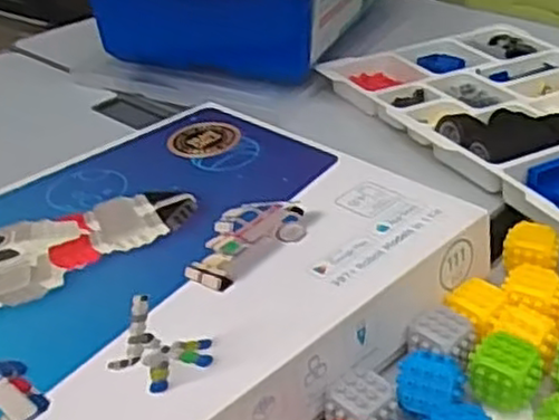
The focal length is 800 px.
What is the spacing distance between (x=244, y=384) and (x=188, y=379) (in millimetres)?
31

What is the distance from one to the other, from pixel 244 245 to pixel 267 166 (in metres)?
0.10

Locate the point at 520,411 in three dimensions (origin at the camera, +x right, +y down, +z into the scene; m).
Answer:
(0.137, 0.114, 0.450)

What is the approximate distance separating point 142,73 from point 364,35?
30.1 centimetres

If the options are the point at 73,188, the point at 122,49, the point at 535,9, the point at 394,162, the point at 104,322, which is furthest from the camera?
the point at 535,9

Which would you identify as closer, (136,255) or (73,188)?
(136,255)

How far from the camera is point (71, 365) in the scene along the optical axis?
17.28 inches

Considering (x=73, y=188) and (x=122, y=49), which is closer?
(x=73, y=188)

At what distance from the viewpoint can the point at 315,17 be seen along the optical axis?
814 mm

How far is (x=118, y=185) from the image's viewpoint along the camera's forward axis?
23.84 inches

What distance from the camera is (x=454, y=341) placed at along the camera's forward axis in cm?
47.6

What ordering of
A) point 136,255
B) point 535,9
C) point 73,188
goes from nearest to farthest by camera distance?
point 136,255
point 73,188
point 535,9

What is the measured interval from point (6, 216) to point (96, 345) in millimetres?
180

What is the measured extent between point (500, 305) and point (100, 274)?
0.25m

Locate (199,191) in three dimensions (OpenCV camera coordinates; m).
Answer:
(-0.058, -0.014, 0.584)

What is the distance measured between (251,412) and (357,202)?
7.26 inches

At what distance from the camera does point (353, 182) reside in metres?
0.57

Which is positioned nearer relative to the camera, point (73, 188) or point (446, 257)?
point (446, 257)

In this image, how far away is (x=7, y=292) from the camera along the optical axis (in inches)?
19.72

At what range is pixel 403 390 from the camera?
1.484ft

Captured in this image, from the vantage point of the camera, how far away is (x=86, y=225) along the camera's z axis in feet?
1.85

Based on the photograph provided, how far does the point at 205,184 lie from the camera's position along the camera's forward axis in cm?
59.2

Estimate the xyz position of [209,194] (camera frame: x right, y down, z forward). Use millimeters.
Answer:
(-50, -11, 580)
